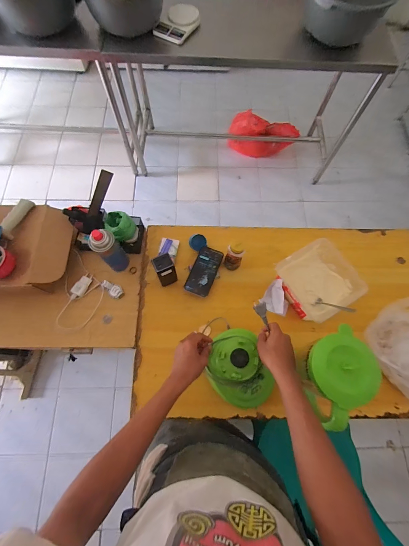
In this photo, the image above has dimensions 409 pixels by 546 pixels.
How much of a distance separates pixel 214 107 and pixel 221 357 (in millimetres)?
2093

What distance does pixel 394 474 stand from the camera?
49.02 inches

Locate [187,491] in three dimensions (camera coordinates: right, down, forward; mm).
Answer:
(-24, 297, 344)

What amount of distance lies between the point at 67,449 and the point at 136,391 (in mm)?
894

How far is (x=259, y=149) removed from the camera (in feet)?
5.769

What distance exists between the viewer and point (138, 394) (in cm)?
68.8

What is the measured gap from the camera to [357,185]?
1.575 metres

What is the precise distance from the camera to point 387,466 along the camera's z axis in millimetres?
1266

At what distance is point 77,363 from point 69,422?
282 mm

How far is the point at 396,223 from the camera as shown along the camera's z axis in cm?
152.0

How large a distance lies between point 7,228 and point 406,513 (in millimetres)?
2021

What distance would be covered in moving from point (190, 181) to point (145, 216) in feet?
1.345

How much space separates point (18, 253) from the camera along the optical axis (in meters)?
0.705

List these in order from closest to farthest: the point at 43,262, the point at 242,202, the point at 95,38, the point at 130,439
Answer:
the point at 130,439, the point at 43,262, the point at 95,38, the point at 242,202

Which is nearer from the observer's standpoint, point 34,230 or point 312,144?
point 34,230

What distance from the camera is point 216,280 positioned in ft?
2.615

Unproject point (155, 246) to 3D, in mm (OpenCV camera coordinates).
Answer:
(-161, -88, 837)

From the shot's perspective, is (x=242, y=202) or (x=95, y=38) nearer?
(x=95, y=38)

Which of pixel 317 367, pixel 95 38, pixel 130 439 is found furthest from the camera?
pixel 95 38

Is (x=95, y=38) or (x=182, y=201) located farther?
(x=182, y=201)

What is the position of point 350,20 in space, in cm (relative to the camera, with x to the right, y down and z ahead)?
(61.0, -105.7, 106.0)

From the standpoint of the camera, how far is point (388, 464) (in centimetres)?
126.5

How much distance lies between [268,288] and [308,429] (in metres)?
0.418
